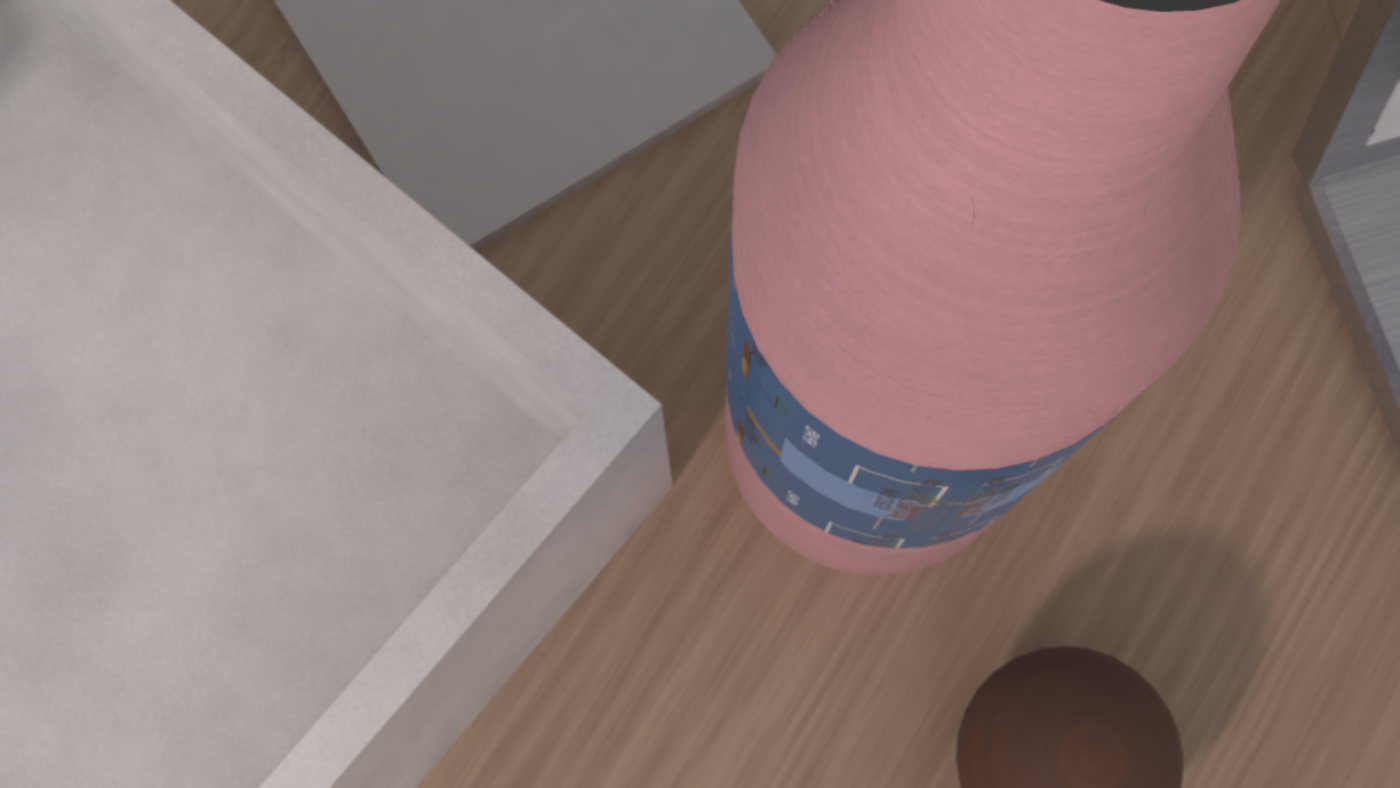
The ball at column 1068, row 726 — depth?
=> 0.277 m
The point at column 1039, row 640 — depth?
=> 0.318 m
The point at column 63, row 772 — depth?
=> 0.311 m
The point at column 1197, row 76 — depth?
=> 0.130 m
The point at column 572, row 618 — depth?
=> 0.320 m
The point at column 880, row 593 — depth?
=> 0.321 m
Which object, the point at column 1018, row 490 or the point at column 886, row 586, has more distance to the camera?
=> the point at column 886, row 586
